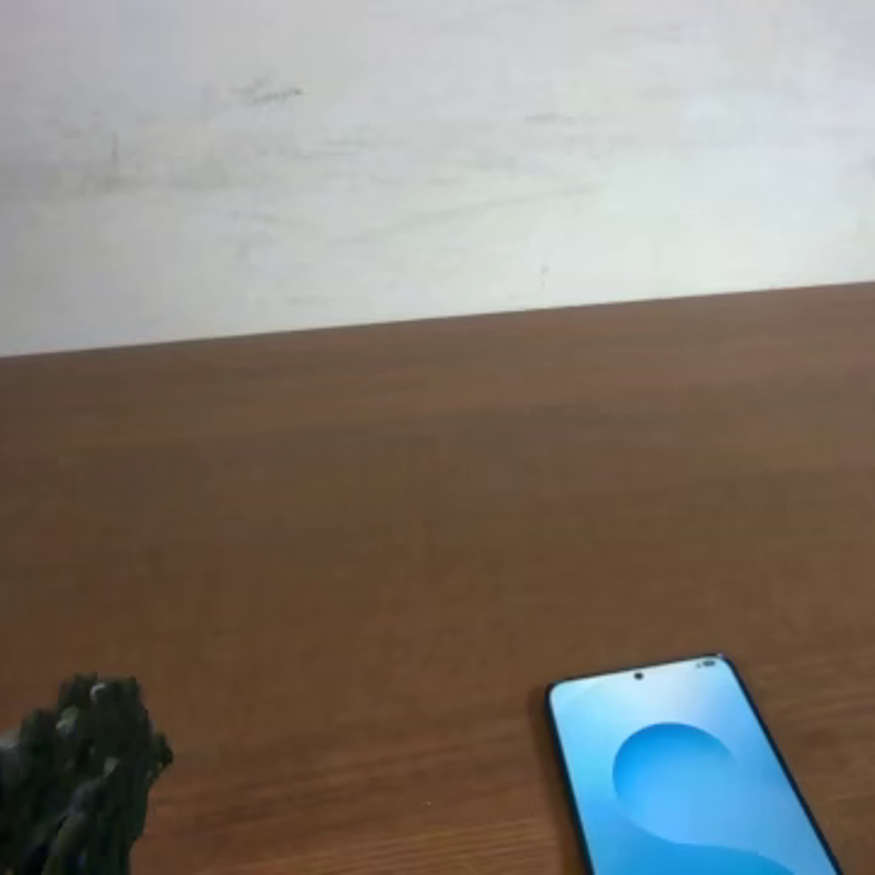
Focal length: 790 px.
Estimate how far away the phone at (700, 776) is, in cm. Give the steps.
Physical size ≈ 7.7 cm
Endpoints: (571, 800), (784, 762)
Apparent size = √((784 − 571)² + (800 − 762)²) = 216 px
Depth = focal length × physical size ÷ apparent size = 790 × 7.7 ÷ 216 = 28.2 cm
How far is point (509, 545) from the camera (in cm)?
38.8
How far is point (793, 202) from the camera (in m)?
0.623
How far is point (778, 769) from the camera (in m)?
0.277
